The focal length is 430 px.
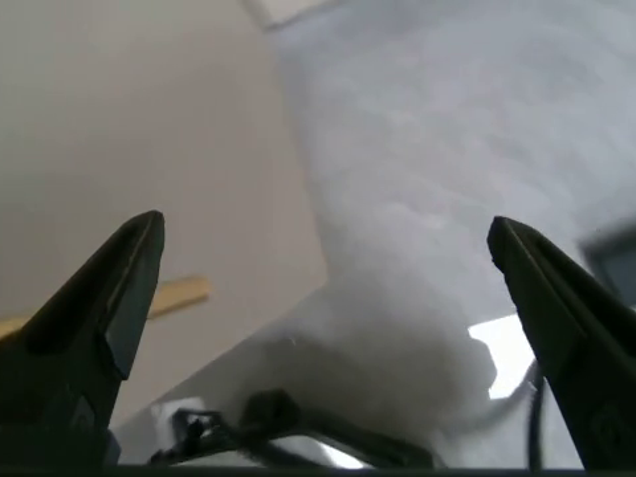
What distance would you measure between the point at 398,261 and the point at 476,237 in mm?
125

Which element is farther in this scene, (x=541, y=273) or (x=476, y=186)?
(x=476, y=186)

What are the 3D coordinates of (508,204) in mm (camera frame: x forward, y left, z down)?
(688, -296, -53)

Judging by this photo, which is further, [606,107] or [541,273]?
[606,107]

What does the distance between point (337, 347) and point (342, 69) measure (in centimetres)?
46.1

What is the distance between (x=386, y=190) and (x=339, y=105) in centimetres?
16.0

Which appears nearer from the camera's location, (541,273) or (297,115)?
(541,273)

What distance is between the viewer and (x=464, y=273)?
0.685m

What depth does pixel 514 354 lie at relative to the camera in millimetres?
676

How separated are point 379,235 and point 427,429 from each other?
0.321m

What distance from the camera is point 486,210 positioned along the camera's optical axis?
69.0 cm

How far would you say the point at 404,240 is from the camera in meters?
0.704

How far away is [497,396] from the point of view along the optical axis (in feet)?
2.234

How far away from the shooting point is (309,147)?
0.735m

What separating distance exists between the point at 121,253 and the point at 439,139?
0.664m

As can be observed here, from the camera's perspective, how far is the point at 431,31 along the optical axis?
2.218 ft

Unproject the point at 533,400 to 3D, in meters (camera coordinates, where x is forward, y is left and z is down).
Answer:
(0.669, -0.326, 0.247)

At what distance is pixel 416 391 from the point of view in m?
0.700

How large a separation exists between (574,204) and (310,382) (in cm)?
50.4

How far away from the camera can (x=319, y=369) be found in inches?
28.73

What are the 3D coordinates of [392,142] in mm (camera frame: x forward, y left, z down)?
(711, -121, -157)
